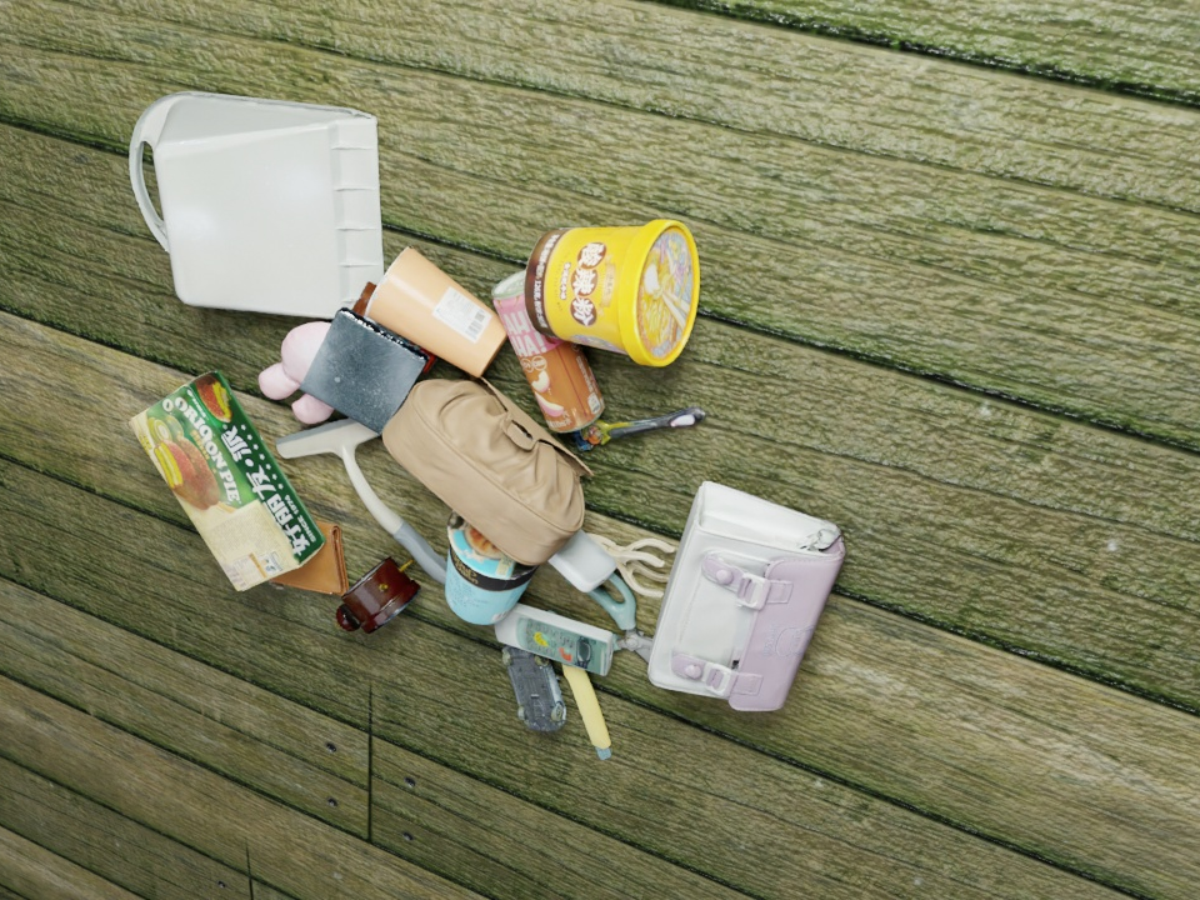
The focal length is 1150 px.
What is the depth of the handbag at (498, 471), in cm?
109.0
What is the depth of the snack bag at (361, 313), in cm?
112.8
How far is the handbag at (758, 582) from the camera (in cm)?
108.8
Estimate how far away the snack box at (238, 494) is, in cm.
131.5
